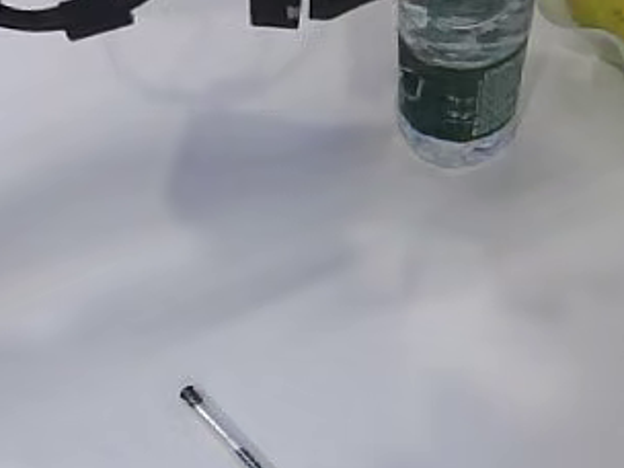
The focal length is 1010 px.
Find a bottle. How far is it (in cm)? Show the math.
Location: (462, 46)
Endpoints: (398, 3), (531, 14)
Span in the image = √((531 − 398)² + (14 − 3)²) = 133 px
Real span ≈ 5.8 cm
Depth = focal length × real span ÷ span in the image = 1010 × 5.8 ÷ 133 = 44.0 cm
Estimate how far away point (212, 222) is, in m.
0.531
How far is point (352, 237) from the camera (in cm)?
51.5
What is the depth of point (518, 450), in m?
0.450
